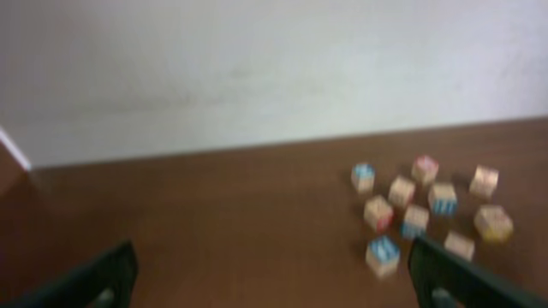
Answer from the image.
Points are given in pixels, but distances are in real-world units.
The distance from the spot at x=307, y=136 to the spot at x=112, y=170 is 442mm.
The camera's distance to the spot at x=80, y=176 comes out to 607mm.
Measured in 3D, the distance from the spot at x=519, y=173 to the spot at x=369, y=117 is 286mm.
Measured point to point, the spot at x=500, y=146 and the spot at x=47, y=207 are 915mm apart.
